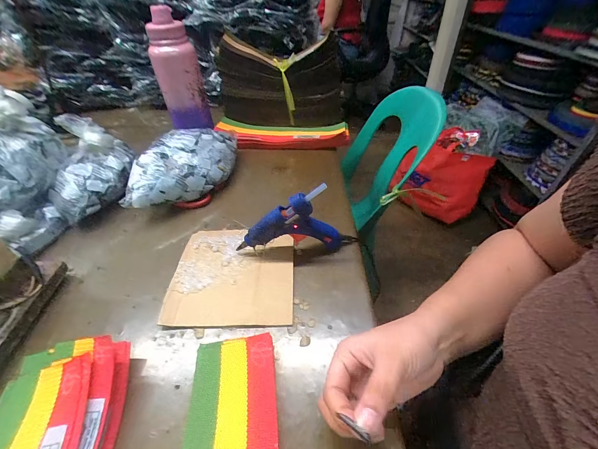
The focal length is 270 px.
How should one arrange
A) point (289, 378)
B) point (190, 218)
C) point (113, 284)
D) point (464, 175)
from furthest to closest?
point (464, 175)
point (190, 218)
point (113, 284)
point (289, 378)

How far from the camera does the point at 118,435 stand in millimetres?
243

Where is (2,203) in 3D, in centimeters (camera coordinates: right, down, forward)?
(-42.2, -3.0, 38.5)

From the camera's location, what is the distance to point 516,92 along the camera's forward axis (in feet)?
4.592

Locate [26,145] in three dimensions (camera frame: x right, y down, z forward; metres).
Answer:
(-0.421, -0.121, 0.418)

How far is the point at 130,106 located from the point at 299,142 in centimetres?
62.4

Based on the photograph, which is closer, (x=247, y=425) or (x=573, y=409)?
(x=573, y=409)

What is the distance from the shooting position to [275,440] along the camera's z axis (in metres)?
0.225

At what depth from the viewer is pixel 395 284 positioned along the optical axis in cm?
128.6

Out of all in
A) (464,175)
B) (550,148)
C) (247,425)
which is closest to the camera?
(247,425)

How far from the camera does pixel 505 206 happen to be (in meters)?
1.375

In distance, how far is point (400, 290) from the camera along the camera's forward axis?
1256 mm

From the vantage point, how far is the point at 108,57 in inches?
30.08

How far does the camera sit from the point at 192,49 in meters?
0.557

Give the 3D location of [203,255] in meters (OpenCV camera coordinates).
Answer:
(-0.136, 0.044, 0.387)

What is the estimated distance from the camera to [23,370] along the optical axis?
0.269 metres

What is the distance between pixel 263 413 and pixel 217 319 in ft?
0.384

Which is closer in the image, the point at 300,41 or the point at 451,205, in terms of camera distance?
the point at 300,41

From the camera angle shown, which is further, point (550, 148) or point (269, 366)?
point (550, 148)

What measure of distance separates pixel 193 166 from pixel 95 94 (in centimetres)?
64.7

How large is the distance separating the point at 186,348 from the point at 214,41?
2.373ft

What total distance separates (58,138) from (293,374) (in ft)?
1.832

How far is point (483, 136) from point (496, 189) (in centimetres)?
27.2
